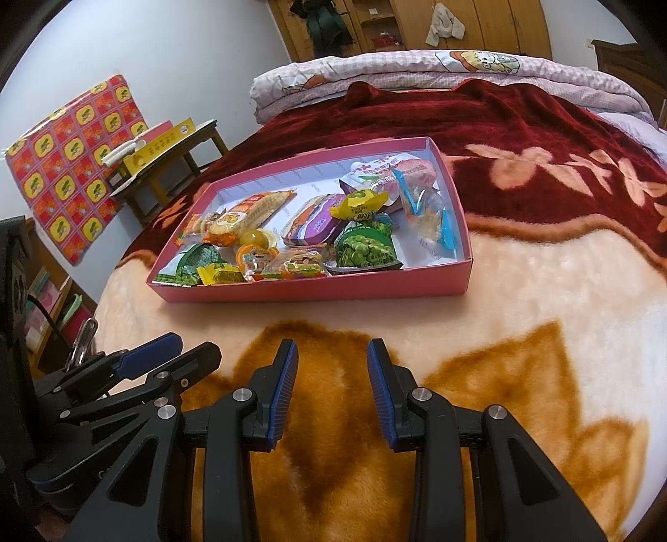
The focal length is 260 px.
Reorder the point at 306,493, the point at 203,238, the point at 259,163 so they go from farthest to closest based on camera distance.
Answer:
the point at 259,163
the point at 203,238
the point at 306,493

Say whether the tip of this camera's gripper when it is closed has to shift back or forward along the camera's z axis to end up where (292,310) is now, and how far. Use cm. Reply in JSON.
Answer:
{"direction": "forward", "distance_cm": 5.1}

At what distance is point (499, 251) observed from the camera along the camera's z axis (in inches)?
6.22

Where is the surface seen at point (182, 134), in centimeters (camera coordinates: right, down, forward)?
(-81.2, -78.0, 103.7)

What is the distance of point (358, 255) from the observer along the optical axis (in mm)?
146

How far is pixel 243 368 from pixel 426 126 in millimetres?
446

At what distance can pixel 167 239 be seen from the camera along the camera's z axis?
33.0 cm

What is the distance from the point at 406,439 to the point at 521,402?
0.087 meters

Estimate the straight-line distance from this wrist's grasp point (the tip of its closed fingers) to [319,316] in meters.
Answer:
0.044

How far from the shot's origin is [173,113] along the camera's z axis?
121.5cm

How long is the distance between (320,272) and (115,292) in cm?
39.5

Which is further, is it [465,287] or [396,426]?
[465,287]

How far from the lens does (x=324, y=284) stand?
153mm

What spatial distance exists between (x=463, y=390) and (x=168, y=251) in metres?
0.293

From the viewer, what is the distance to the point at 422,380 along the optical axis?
0.126 m

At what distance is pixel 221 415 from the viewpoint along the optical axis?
0.215 ft

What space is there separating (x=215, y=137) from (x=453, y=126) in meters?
1.350

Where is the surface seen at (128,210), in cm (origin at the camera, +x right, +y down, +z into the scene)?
(-114.4, -38.9, 104.9)

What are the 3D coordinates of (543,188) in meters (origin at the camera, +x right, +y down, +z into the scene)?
(0.209, -0.091, 0.180)

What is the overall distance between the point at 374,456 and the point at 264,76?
4.019 ft

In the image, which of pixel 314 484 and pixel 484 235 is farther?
pixel 484 235

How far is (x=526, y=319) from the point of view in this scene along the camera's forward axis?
123 mm

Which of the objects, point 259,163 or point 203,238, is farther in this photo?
point 259,163

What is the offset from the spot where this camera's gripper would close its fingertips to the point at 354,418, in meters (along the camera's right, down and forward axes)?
(0.010, 0.038, -0.006)

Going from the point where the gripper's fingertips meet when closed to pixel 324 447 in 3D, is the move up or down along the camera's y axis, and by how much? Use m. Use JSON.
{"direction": "down", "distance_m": 0.053}

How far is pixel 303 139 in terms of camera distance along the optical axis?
17.67 inches

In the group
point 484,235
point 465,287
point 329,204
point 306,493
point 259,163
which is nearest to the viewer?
point 306,493
